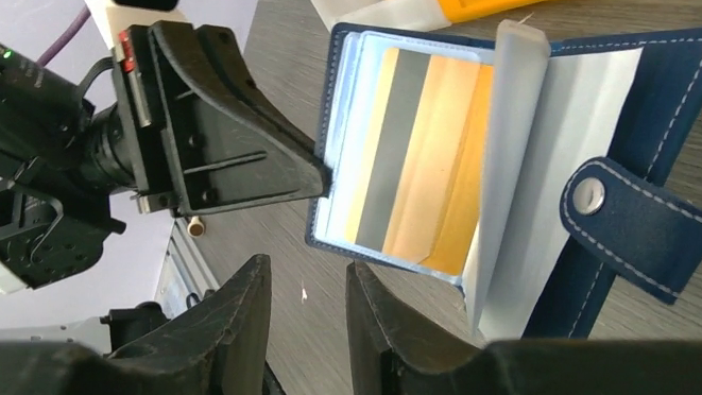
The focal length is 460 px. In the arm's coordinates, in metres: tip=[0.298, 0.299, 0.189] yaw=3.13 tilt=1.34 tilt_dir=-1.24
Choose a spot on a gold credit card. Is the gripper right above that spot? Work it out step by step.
Gold credit card: at (415, 201)
Where the gripper would land: (446, 281)
Error right in the image ≈ 0.000 m
Error up in the image ≈ 0.031 m
Image right, in the arm's axes = (cos(yaw), sin(yaw)) = (cos(3.13), sin(3.13)) = (-1.000, 0.012)
Image up, in the arm's axes = (-sin(yaw), cos(yaw)) = (-0.012, -1.000)
Move = error right × image right + error up × image up = 0.000 × (-1.000, 0.012) + 0.031 × (-0.012, -1.000) = (0.000, -0.031) m
New position = tip + move = (0.298, 0.299) + (0.000, -0.031) = (0.298, 0.268) m
Distance to move = √(0.000² + (-0.031)²) = 0.031 m
Lined up (within 0.02 m)? 0.031 ≥ 0.02, so no
